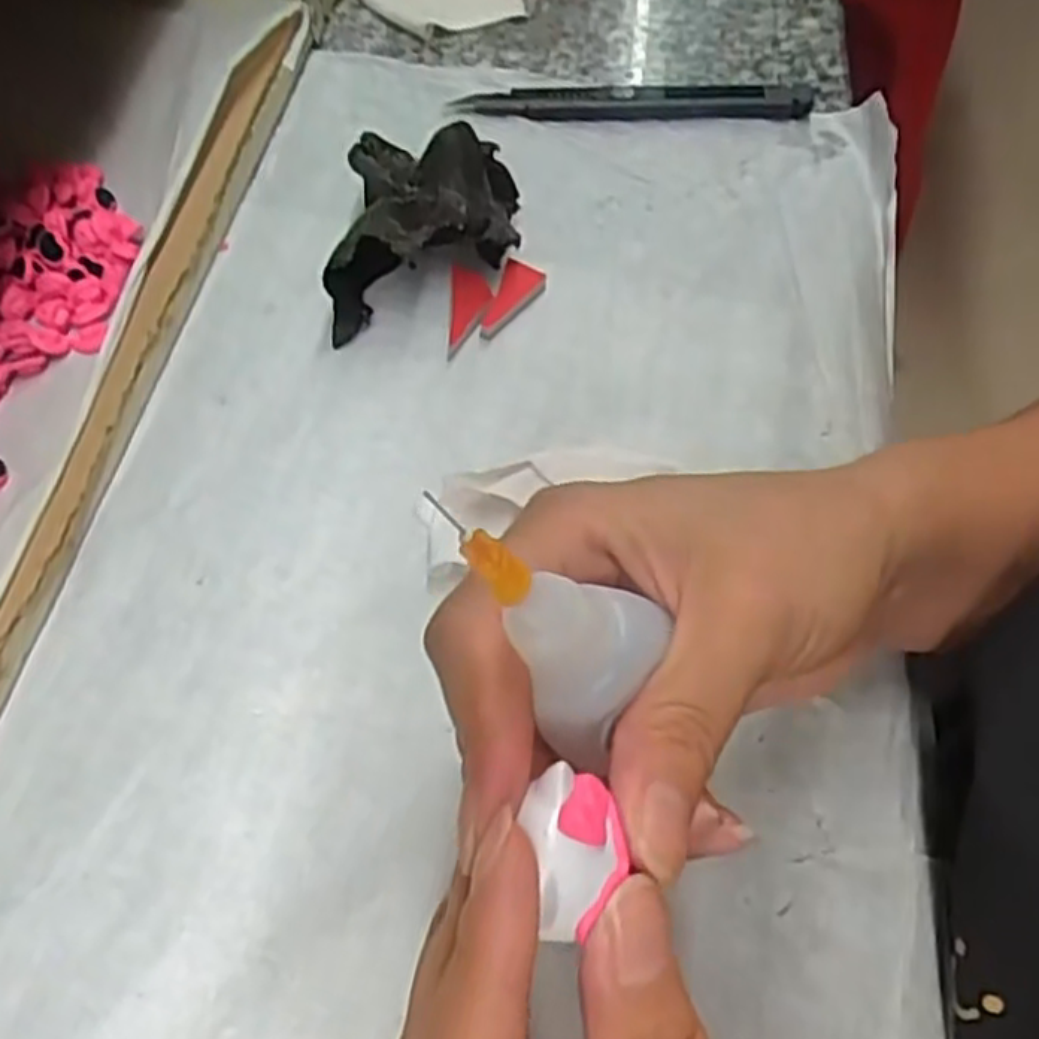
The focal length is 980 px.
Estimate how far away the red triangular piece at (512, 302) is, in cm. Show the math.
Opposite edges: (521, 260), (489, 339)
True size ≈ 2.9 cm
Size in the image = √((521 − 489)² + (339 − 260)²) = 85 px
Depth = focal length × true size / size in the image = 980 × 2.9 / 85 = 33.4 cm
